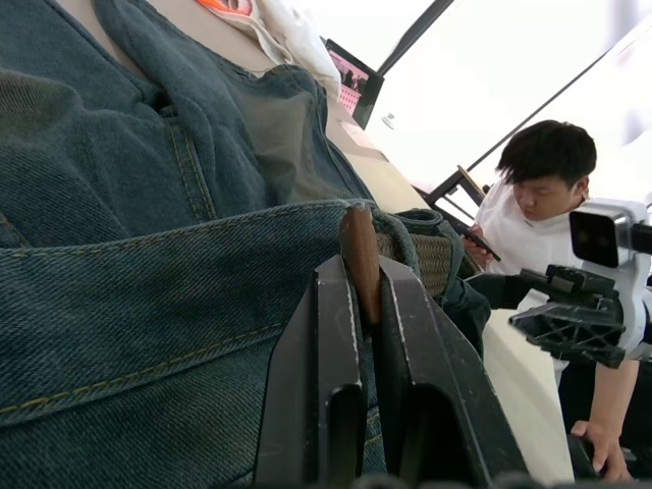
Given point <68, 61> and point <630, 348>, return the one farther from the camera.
point <630, 348>

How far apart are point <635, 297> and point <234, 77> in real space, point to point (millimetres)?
around 374 mm

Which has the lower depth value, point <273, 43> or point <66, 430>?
point <66, 430>

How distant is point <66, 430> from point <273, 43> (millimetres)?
around 570 mm

